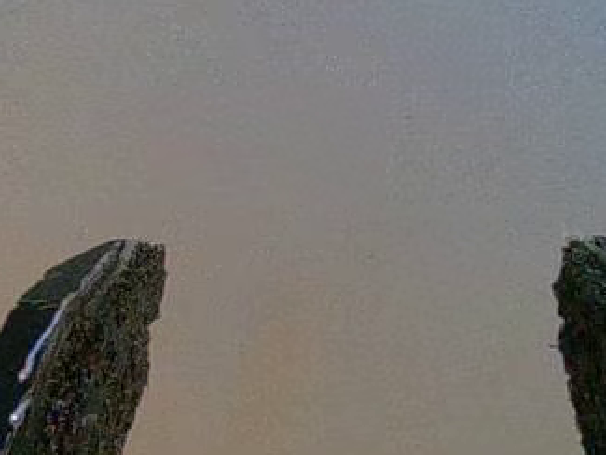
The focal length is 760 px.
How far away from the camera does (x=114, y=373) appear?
3.86 inches

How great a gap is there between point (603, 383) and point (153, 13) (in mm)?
197

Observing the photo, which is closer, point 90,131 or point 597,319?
point 597,319

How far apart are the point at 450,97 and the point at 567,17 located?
1.77 inches

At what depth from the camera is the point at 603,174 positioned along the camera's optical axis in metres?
0.27

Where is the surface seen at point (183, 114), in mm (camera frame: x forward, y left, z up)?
(275, 44, 42)

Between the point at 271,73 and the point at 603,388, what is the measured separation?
0.18 meters

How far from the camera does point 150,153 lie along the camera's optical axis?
0.29 m

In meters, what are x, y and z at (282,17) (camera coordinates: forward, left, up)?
(0.243, 0.007, 0.068)

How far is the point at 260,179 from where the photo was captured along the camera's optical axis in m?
0.29

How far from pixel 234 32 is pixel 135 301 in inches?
6.39

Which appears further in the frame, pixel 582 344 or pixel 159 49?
pixel 159 49

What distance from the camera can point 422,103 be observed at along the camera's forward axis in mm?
257

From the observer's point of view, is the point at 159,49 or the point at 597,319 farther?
the point at 159,49

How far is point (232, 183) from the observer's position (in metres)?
0.29

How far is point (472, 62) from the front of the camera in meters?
0.24

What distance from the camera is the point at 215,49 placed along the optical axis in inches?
10.01

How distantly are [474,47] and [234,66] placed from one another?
0.08m

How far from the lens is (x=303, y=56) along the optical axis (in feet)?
0.83

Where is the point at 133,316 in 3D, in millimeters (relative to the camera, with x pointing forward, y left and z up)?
(106, 24, -12)

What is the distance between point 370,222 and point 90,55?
0.12 metres
